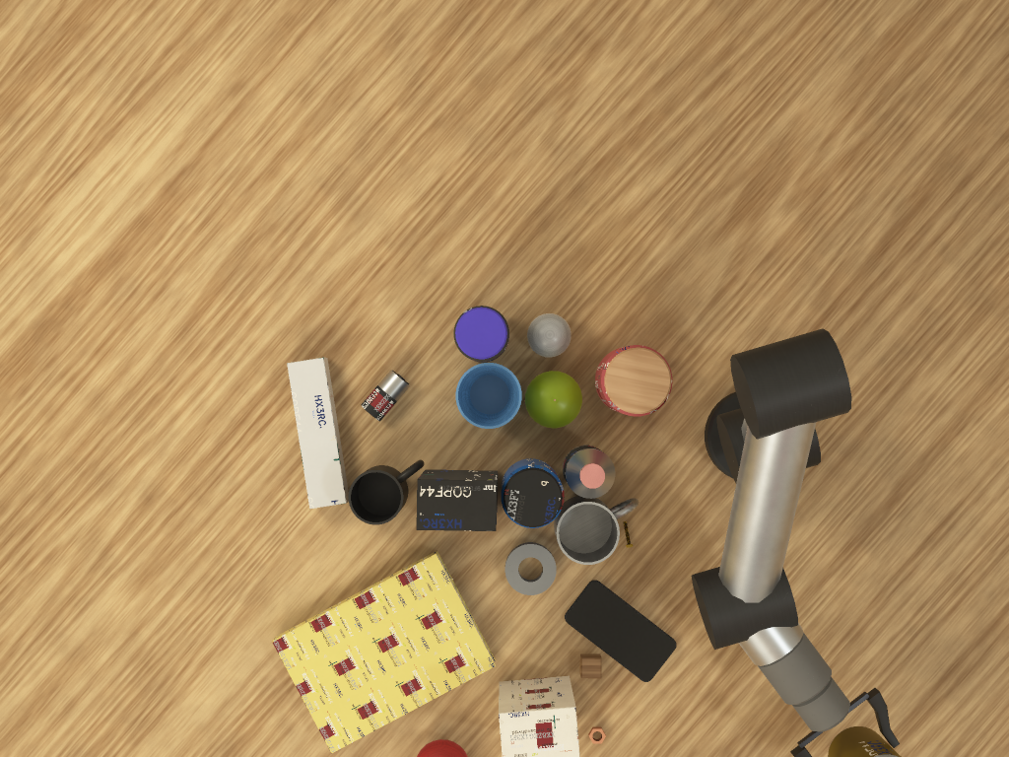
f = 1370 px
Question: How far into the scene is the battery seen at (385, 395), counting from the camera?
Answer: About 1.76 meters from the camera.

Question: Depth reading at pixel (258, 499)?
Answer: Roughly 1.79 meters from the viewpoint.

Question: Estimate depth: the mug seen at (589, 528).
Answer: It's about 1.79 meters away.

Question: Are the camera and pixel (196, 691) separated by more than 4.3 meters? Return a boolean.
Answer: false

